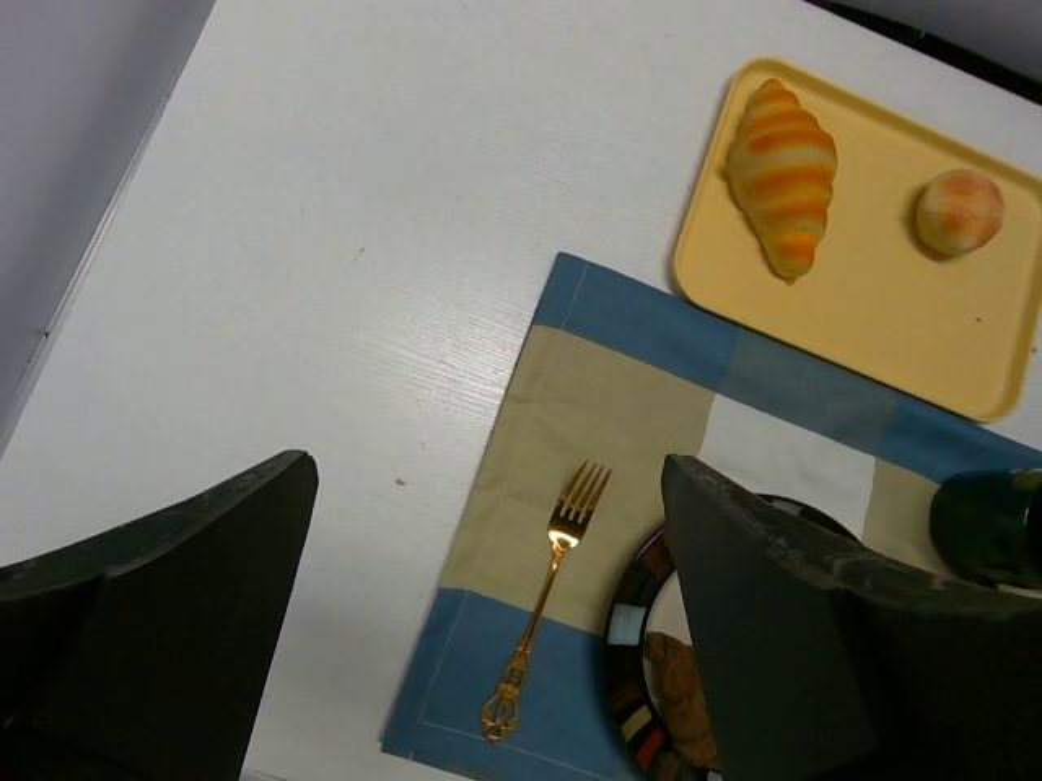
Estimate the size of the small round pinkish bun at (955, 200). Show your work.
Real size ≈ 6.7 cm
Edges: (948, 171), (969, 253)
Apparent size = √((969 - 948)² + (253 - 171)²) = 85 px
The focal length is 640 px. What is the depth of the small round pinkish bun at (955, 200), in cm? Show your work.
Depth = focal length · real size / apparent size = 640 · 6.7 / 85 = 50.4 cm
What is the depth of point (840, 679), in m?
0.069
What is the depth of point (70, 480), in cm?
42.2
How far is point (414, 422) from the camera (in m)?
0.454
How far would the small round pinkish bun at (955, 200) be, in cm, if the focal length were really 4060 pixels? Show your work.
Depth = focal length · real size / apparent size = 4060 · 6.7 / 85 = 320.0 cm
